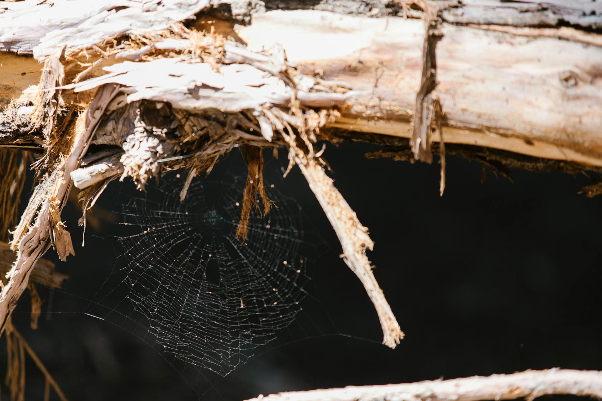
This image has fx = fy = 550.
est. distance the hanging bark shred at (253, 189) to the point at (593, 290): 46.9 cm
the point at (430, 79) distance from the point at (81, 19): 31.1 cm
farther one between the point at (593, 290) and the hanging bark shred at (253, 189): the point at (593, 290)
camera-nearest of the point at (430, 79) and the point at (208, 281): the point at (430, 79)
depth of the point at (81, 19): 49.3 cm
